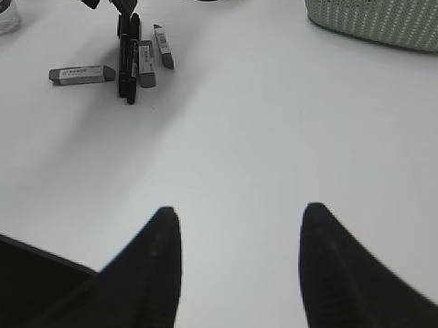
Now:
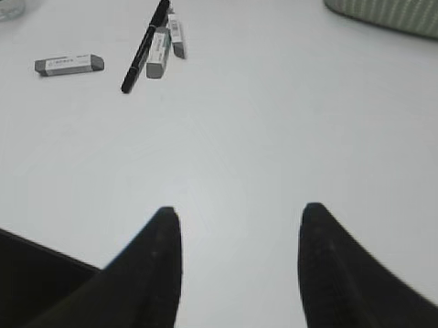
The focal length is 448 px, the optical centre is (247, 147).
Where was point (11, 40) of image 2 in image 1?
[6, 53]
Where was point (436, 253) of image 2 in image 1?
[422, 248]
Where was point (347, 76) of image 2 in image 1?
[333, 84]
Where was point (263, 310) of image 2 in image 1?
[253, 305]
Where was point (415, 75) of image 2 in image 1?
[397, 83]
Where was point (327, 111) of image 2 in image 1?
[314, 117]
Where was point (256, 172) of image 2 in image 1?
[245, 173]
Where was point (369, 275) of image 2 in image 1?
on the gripper
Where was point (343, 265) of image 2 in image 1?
on the gripper
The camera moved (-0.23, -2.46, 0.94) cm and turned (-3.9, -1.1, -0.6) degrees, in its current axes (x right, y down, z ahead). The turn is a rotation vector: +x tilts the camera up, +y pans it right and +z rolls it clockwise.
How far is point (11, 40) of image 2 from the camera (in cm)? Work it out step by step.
Match in image 1: (6, 53)
Lens distortion: small
With the camera's turn undone = (6, 53) rotated by (3.9, 1.1, 0.6) degrees = (14, 19)
Shift in y = 19 - 40 = -21 px
Pixels from centre = 19 - 147 = -128 px
Depth = (focal length * move down - pixels from centre * move ahead) / shift = (448 * (-2.46) - (-128) * 0.94) / (-21) = (-1102.08 - (-120.32)) / (-21) = -981.76 / (-21) = 46.8 cm
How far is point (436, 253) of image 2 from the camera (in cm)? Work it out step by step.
Match in image 1: (422, 248)
Lens distortion: small
With the camera's turn undone = (422, 248) rotated by (3.9, 1.1, 0.6) degrees = (429, 219)
Shift in y = 219 - 253 = -34 px
Pixels from centre = 219 - 147 = 72 px
Depth = (focal length * move down - pixels from centre * move ahead) / shift = (448 * (-2.46) - 72 * 0.94) / (-34) = (-1102.08 - 67.68) / (-34) = -1169.76 / (-34) = 34.4 cm
